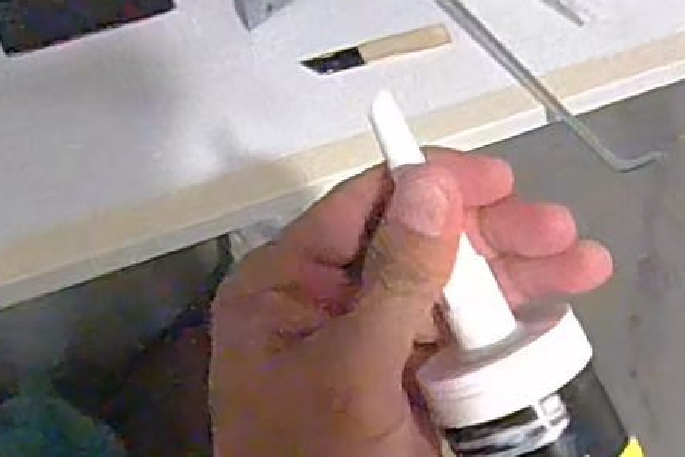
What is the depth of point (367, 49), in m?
0.57
